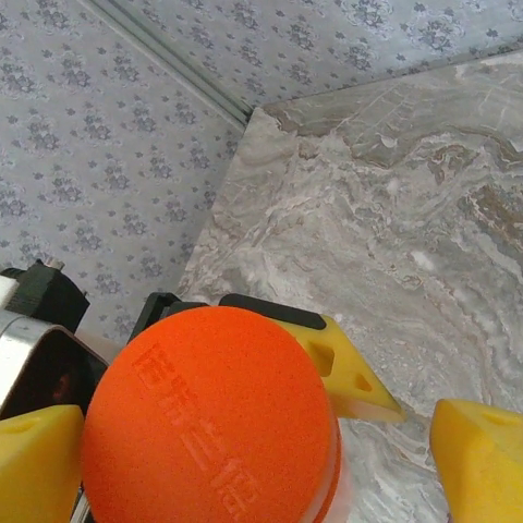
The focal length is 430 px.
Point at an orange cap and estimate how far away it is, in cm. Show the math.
Pixel: (213, 424)
Endpoints: (87, 414), (332, 414)
Apparent span = 332 - 87 = 245 px
Physical span: about 4.7 cm
Depth = focal length * physical span / apparent span = 430 * 4.7 / 245 = 8.2 cm
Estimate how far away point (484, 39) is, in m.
0.488
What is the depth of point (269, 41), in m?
0.641
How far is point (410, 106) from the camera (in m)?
0.543
